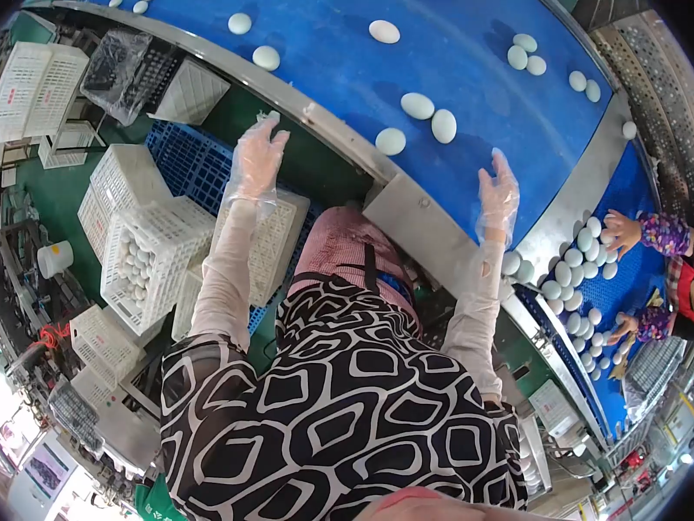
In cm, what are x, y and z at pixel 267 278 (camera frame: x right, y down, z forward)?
(-32.1, 7.2, 104.5)

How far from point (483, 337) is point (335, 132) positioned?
41.8 centimetres

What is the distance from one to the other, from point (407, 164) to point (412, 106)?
0.110m

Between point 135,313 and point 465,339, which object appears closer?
point 465,339

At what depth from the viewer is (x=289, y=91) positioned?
1.386 feet

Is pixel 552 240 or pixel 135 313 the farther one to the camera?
pixel 135 313

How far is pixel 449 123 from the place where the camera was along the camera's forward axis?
0.402 meters

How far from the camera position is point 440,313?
0.713 m

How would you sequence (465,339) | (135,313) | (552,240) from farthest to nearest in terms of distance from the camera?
(135,313) → (552,240) → (465,339)

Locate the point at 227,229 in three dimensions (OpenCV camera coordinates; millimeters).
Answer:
(-179, -48, 368)

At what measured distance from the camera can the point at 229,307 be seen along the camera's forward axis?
1.130 ft

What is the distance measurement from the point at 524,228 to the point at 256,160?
1.773ft

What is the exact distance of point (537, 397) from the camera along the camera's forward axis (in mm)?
1747

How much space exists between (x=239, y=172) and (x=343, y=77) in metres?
0.269

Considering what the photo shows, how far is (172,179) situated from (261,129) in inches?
45.96

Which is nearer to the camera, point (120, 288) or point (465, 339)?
point (465, 339)

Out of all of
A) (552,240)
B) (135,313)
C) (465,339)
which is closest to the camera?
(465,339)

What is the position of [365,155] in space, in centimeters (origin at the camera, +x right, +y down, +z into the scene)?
(3.3, -17.8, 42.7)

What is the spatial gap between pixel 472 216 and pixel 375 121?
0.850 feet

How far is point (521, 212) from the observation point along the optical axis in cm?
46.9

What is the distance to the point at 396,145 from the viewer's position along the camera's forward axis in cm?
42.5

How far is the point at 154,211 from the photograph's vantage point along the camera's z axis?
939mm

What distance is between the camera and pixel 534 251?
0.503 meters
